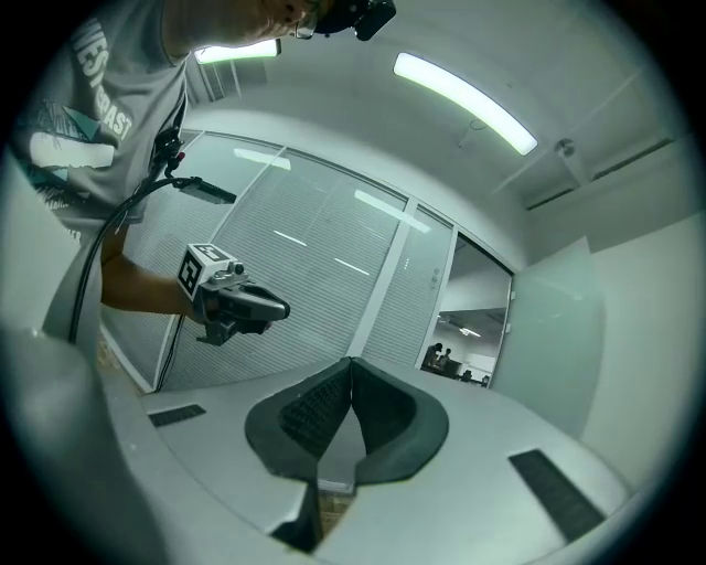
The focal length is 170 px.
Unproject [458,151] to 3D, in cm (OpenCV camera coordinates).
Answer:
(136.9, -166.5, 164.6)

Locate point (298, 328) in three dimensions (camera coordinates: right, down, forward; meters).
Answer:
(-0.371, 0.332, 1.075)

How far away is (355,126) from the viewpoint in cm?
150.0

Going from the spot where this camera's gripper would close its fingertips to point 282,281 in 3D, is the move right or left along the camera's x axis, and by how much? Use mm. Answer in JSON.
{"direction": "left", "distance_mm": 486}

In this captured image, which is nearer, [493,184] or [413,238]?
[413,238]

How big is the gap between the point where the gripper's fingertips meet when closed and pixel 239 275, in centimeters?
26.9

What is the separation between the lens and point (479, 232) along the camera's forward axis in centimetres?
149.3

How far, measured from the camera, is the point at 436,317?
123.6 centimetres

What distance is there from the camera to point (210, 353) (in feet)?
3.06

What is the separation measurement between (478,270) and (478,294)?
27.0 centimetres

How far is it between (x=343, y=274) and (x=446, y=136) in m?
2.31

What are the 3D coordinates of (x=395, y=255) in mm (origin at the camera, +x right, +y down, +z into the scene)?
(331, -188, 1278)

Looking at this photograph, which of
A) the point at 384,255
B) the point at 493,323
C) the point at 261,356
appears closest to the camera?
the point at 261,356

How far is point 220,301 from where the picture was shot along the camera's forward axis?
0.714 feet

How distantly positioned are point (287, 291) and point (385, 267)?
73.5cm

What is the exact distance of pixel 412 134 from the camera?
1.57 m

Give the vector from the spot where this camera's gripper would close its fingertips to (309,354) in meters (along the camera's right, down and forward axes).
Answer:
(-0.289, 0.457, 0.946)

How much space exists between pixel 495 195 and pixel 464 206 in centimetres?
78.9

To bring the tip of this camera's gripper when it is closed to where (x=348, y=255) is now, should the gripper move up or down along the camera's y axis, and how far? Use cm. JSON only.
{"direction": "up", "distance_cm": 23.1}

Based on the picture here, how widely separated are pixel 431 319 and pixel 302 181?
62.07 inches

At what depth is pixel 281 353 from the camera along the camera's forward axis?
3.368ft

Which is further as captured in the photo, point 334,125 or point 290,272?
point 334,125

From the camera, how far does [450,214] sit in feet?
4.78

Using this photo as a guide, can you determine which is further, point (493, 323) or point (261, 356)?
point (493, 323)

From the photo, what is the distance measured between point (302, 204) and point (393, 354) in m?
1.35

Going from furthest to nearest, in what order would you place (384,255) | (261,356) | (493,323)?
(493,323) > (384,255) > (261,356)

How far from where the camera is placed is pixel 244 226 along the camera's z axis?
1.15 m
